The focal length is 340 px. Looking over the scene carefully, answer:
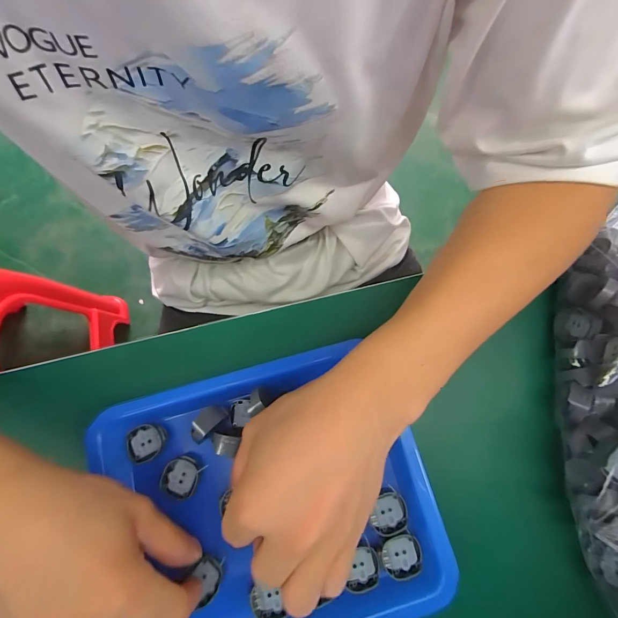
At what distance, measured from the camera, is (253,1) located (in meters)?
0.149

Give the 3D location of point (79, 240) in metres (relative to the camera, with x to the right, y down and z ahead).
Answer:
(-0.698, -0.208, 1.042)

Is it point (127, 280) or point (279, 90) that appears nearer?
point (279, 90)

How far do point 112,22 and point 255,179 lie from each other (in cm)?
13.0

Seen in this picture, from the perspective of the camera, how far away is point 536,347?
0.284 meters

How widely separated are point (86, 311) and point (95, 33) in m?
0.836

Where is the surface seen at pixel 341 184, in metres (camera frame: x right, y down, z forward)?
(0.028, -0.108, 0.298)

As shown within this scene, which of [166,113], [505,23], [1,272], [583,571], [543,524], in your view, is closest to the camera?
[505,23]

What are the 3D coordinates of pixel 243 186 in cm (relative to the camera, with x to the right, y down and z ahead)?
(-5.3, -9.9, 27.6)

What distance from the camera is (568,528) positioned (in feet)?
0.796

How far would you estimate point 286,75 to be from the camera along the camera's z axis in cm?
18.2

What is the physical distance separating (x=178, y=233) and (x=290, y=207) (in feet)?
0.327

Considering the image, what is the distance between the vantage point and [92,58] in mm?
166

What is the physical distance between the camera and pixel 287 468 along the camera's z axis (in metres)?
0.165

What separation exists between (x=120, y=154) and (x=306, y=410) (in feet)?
0.613

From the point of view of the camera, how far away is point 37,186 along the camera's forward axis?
1086mm

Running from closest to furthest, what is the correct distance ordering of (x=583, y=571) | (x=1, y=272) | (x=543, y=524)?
(x=583, y=571)
(x=543, y=524)
(x=1, y=272)

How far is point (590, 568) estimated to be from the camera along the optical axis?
0.225m

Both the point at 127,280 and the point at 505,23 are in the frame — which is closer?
the point at 505,23

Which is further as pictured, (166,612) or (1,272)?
(1,272)

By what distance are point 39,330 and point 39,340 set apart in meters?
0.030

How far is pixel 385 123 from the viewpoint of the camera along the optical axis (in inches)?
9.61

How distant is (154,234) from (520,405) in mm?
342
